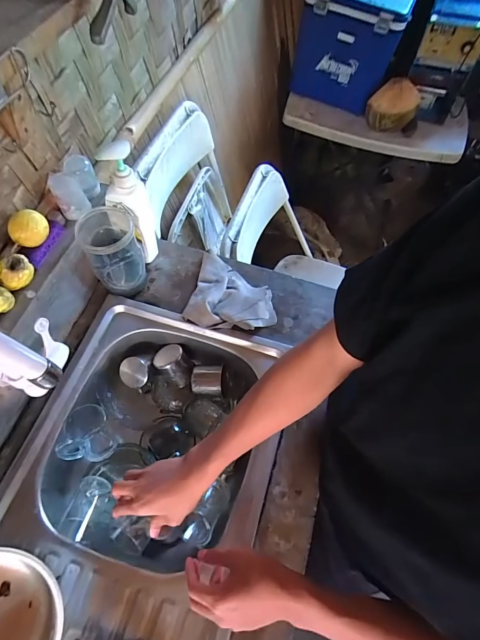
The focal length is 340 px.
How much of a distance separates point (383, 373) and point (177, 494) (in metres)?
0.312

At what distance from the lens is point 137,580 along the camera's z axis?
1.512 feet

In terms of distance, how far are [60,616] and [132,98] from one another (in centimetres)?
97.8

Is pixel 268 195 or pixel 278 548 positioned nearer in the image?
pixel 278 548

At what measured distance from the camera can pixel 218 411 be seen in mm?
616

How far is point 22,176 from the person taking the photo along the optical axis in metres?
0.571

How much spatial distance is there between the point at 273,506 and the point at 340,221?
5.815 feet

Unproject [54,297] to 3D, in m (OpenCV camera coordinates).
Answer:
(-0.327, -0.038, 0.585)

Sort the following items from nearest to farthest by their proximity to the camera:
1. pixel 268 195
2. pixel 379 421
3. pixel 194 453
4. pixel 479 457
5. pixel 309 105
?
pixel 479 457
pixel 379 421
pixel 194 453
pixel 268 195
pixel 309 105

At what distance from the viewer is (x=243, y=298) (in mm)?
665

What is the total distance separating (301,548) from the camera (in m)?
0.485

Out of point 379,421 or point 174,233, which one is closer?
point 379,421

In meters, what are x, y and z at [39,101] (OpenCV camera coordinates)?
(-0.338, -0.365, 0.578)

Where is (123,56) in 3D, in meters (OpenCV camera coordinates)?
(-0.254, -0.572, 0.757)

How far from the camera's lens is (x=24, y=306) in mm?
543

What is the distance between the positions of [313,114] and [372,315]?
1453 mm

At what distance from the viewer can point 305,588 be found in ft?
1.198

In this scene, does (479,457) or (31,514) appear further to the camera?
(31,514)

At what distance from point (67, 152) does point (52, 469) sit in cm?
58.3

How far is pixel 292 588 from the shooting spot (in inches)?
14.41

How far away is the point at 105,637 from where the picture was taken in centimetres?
44.1

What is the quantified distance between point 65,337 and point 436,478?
624 mm

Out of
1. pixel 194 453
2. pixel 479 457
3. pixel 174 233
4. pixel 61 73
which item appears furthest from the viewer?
pixel 174 233
